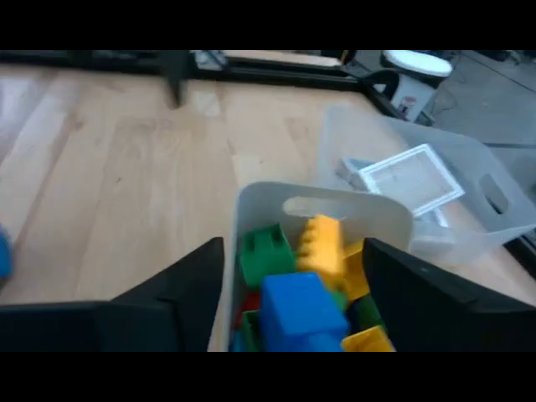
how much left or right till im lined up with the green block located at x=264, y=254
Left: 0.5 in
